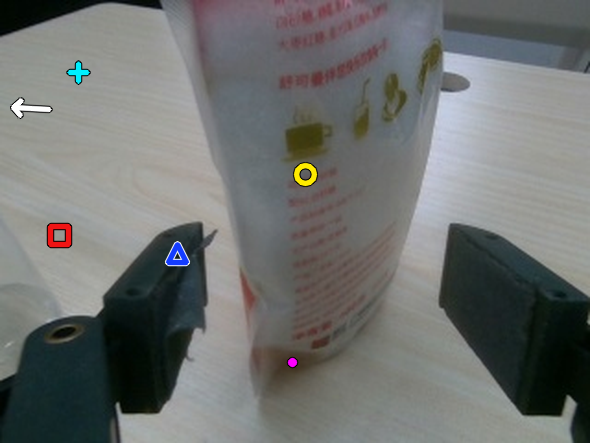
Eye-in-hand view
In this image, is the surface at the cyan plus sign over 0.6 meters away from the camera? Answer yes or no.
no
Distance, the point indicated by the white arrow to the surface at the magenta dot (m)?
0.360 meters
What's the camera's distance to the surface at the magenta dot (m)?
0.185 meters
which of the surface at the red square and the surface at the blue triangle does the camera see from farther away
the surface at the red square
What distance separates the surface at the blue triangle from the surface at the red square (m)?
0.204 meters
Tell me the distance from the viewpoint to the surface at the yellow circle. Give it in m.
0.108 meters
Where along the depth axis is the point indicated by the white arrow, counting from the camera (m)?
0.365 meters
